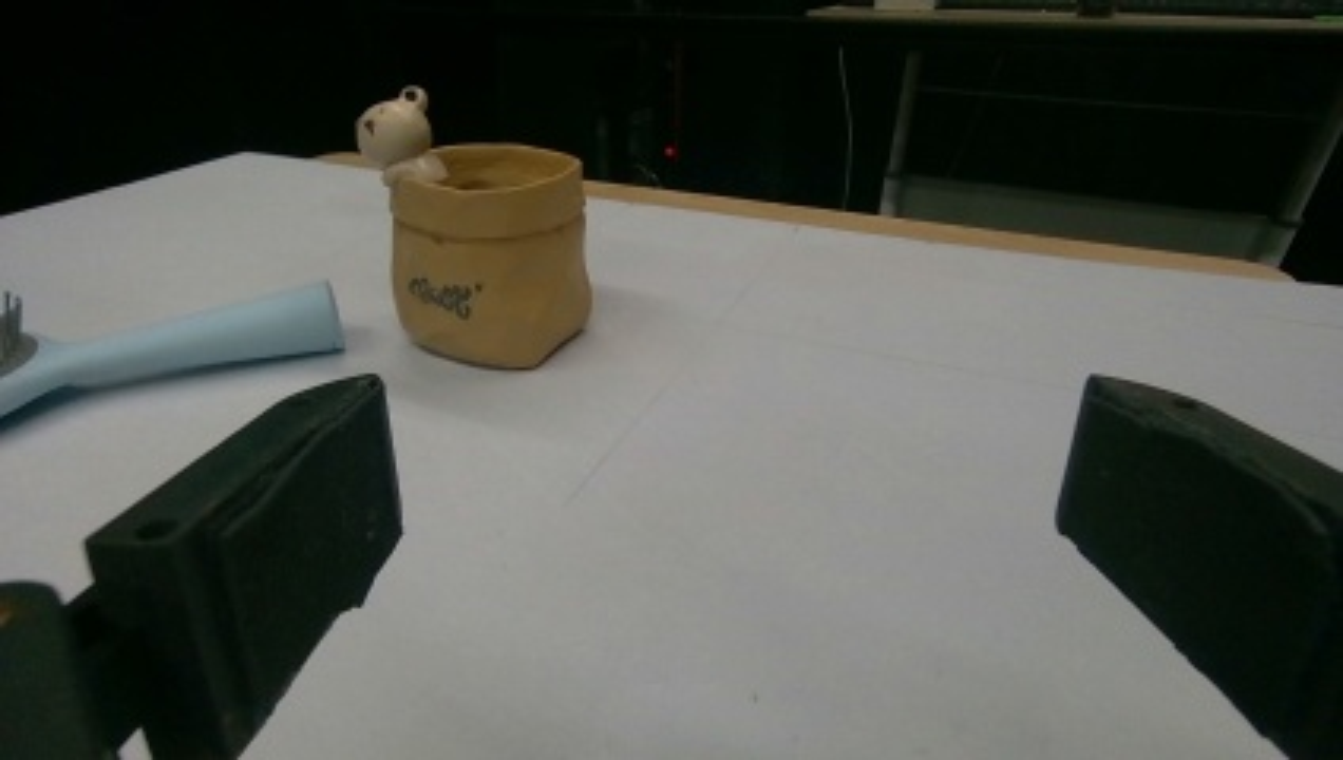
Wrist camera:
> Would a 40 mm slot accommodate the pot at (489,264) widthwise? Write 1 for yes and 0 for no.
0
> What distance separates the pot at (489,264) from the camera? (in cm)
About 26.1 cm
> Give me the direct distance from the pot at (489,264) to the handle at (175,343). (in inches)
About 5.4 in
